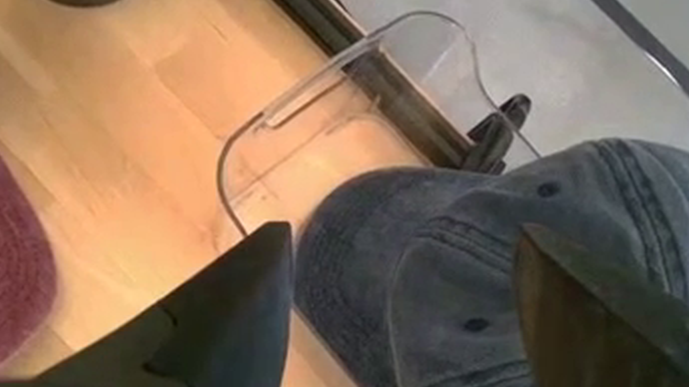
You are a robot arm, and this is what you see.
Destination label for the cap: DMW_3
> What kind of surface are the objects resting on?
The objects are resting on a light-coloured wooden surface.
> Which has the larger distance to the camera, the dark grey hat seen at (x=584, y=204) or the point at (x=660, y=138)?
The point at (x=660, y=138)
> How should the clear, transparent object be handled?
Grip it gently by its edge
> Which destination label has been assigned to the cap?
The cap has been assigned the destination label DMW_3.
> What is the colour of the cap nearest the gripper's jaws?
Faded dark grey-blue
